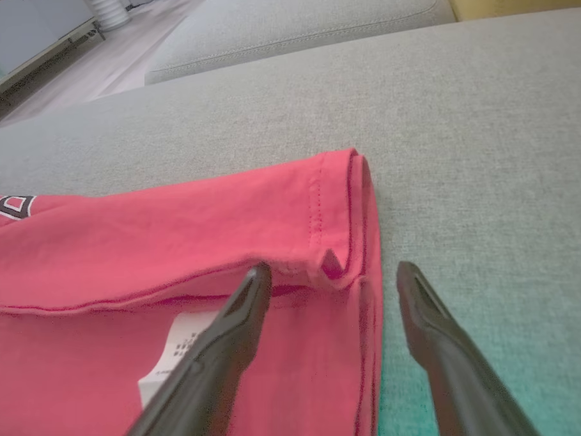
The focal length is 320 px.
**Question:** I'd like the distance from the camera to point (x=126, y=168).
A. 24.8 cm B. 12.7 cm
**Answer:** A. 24.8 cm

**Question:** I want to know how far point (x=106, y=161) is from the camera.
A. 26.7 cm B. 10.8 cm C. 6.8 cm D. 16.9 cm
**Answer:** A. 26.7 cm

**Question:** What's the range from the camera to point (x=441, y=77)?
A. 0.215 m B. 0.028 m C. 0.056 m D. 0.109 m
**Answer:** A. 0.215 m

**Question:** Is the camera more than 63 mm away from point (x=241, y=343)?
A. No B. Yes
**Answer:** B. Yes

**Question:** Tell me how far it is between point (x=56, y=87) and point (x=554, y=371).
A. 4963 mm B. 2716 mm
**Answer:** B. 2716 mm

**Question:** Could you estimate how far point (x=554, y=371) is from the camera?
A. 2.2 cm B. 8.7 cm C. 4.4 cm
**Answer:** B. 8.7 cm

